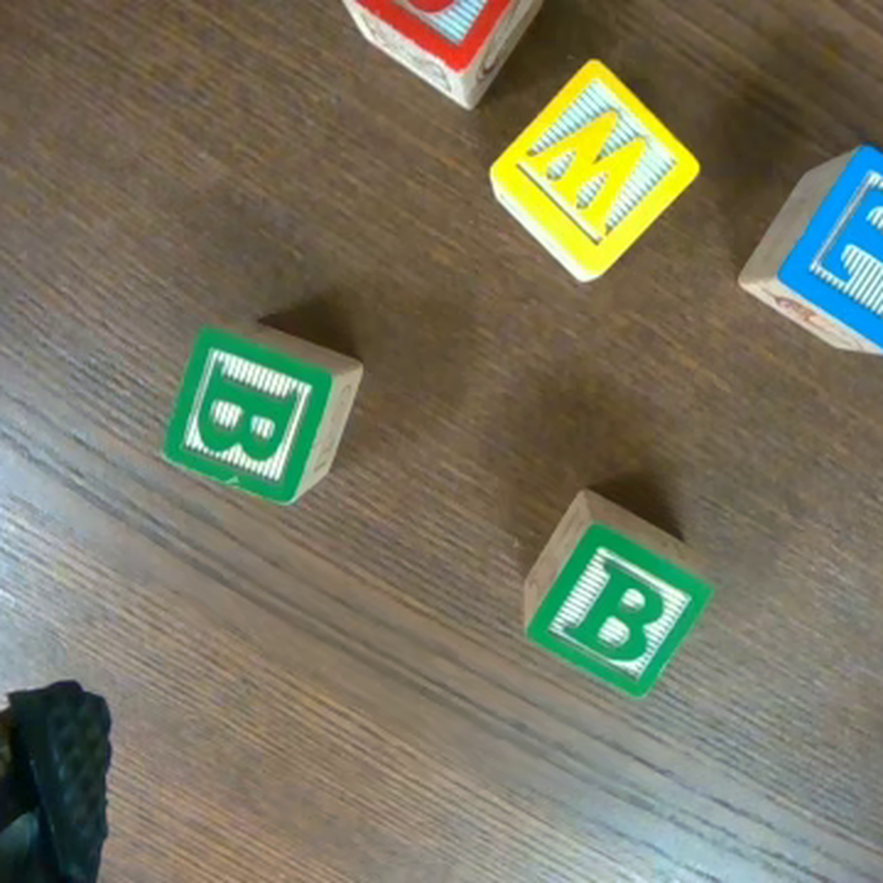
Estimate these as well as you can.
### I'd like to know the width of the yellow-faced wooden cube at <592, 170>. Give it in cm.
3.1 centimeters.

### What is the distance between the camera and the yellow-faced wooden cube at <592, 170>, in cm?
15.4 centimeters.

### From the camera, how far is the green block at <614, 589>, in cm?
16.7 centimeters.

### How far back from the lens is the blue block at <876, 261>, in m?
0.153 meters.

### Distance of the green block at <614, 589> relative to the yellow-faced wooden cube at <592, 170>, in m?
0.085 meters.

